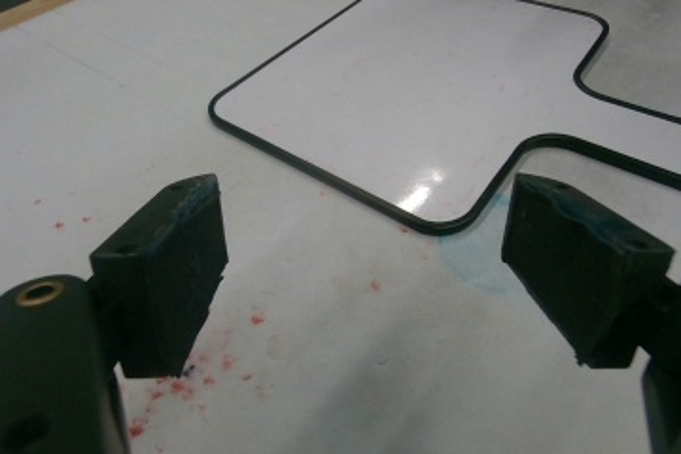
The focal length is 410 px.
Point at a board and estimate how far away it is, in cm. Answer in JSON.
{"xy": [436, 86], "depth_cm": 22.7}
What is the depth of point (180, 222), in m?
0.086
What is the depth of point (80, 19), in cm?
32.0
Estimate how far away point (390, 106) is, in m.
0.218
